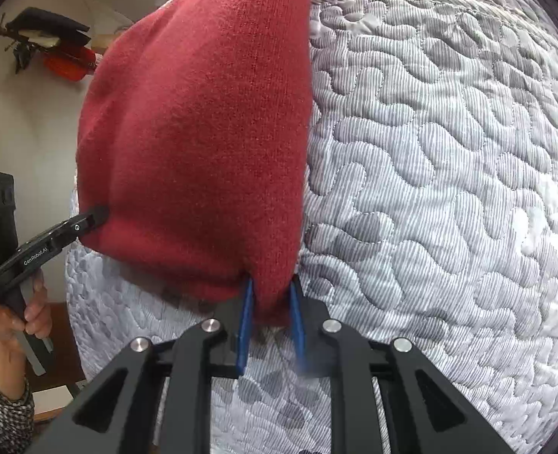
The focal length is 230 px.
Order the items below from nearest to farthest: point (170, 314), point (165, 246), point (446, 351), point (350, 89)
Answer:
1. point (446, 351)
2. point (350, 89)
3. point (165, 246)
4. point (170, 314)

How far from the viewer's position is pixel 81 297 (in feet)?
0.719

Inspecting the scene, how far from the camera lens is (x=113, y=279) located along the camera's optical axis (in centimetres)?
18.8

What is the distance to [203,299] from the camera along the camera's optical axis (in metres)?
0.140

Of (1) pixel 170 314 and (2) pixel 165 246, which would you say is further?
(1) pixel 170 314

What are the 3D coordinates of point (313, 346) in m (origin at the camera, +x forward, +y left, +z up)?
(0.070, -0.012, -0.040)

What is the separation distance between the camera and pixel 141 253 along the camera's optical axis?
0.451ft

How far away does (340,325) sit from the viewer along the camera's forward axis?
0.076 metres

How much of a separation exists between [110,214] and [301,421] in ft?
0.686

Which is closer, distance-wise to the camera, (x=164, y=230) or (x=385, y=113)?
(x=385, y=113)

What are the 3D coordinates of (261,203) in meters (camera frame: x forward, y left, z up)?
(0.104, 0.008, 0.010)

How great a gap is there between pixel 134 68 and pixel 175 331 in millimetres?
210

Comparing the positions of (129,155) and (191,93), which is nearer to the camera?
(191,93)

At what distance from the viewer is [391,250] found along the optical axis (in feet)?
0.338

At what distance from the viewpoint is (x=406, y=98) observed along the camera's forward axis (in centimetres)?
9.5

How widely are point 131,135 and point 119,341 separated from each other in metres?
0.214

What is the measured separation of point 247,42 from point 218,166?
61 mm

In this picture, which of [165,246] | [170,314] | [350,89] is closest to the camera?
[350,89]

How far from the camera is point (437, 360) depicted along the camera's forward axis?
3.34 inches

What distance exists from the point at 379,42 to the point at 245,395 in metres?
0.247

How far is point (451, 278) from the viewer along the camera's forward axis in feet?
0.283

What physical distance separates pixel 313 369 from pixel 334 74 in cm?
14.4

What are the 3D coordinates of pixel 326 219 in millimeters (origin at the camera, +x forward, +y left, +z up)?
(120, -25, 4)
